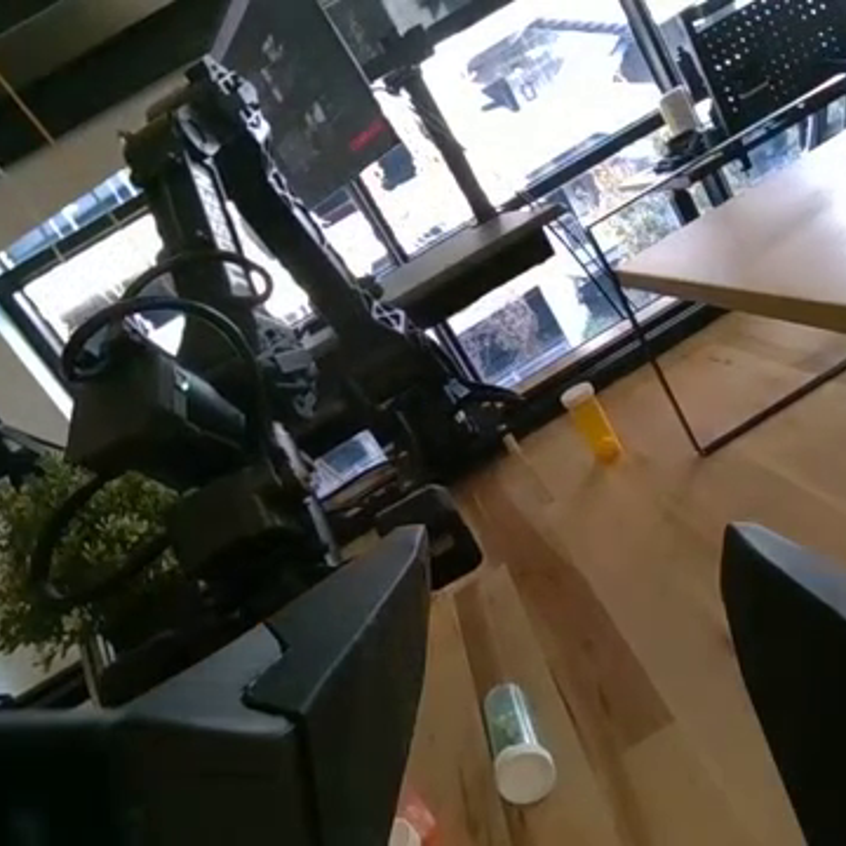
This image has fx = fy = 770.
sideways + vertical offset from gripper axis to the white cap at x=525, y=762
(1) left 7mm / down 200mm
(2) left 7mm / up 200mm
1
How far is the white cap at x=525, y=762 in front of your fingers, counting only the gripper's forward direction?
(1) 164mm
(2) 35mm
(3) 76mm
1
